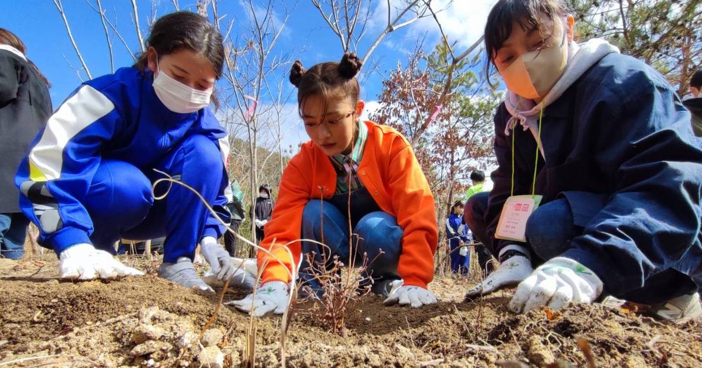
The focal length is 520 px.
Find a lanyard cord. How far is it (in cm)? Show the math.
Pixel: (534, 159)
Edges: (513, 195), (541, 108)
Span in pixels = √((541 − 513)² + (195 − 108)²) = 91 px
Physical span ≈ 23.8 cm
Depth = focal length × physical span ÷ span in pixels = 520 × 23.8 ÷ 91 = 136.0 cm
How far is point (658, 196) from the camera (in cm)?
95.1
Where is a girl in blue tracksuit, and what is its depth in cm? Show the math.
Pixel: (136, 155)
Edges: (78, 277), (205, 18)
Span in pixels = √((205 − 78)² + (277 − 18)²) = 288 px
Physical span ≈ 83.3 cm
Depth = focal length × physical span ÷ span in pixels = 520 × 83.3 ÷ 288 = 150.4 cm
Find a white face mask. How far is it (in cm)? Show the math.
Pixel: (537, 70)
Edges: (509, 89), (567, 49)
Span in pixels = √((567 − 509)² + (89 − 49)²) = 70 px
Physical span ≈ 16.5 cm
Depth = focal length × physical span ÷ span in pixels = 520 × 16.5 ÷ 70 = 122.6 cm
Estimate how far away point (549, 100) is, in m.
1.233
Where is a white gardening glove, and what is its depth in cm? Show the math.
Pixel: (557, 286)
Edges: (512, 298), (599, 277)
Span in pixels = √((599 − 512)² + (298 − 277)²) = 89 px
Physical span ≈ 15.7 cm
Depth = focal length × physical span ÷ span in pixels = 520 × 15.7 ÷ 89 = 91.7 cm
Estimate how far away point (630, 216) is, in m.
0.927
